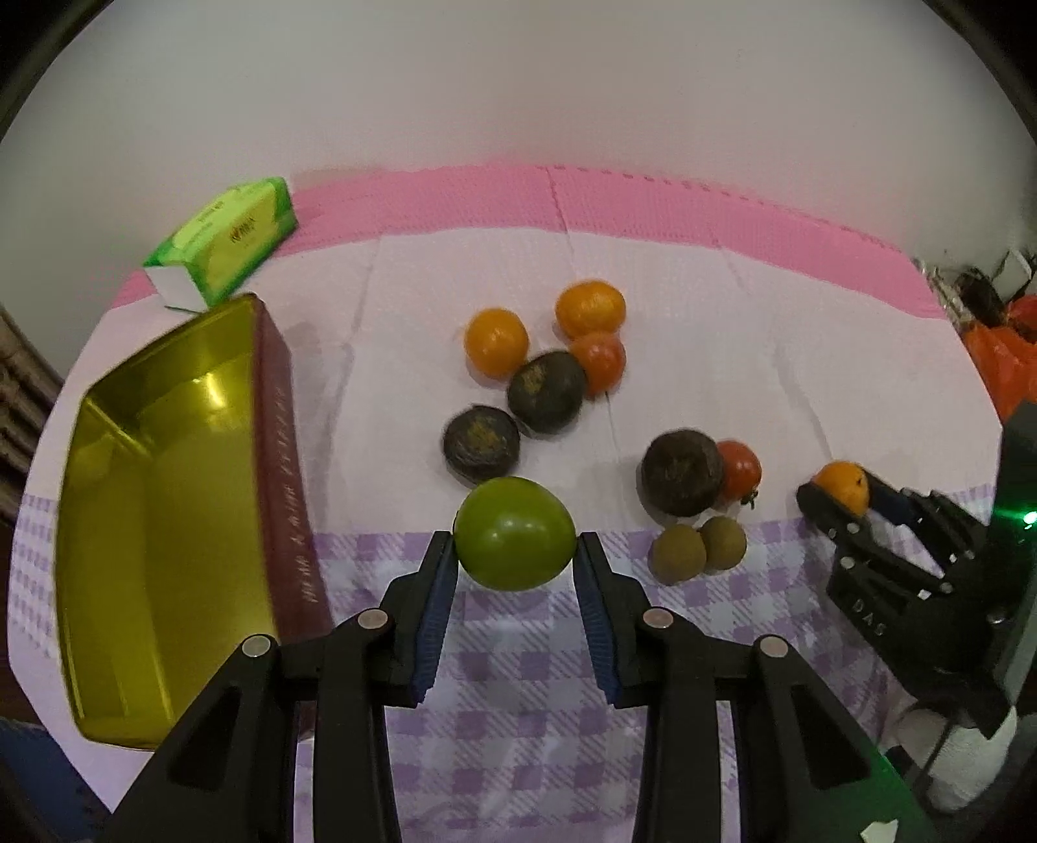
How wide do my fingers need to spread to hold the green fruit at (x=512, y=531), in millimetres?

34 mm.

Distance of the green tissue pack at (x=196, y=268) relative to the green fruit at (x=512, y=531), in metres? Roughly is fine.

0.31 m.

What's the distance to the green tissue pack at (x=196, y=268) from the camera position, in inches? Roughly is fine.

8 in.

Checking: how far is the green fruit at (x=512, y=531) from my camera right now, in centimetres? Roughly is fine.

11 cm.

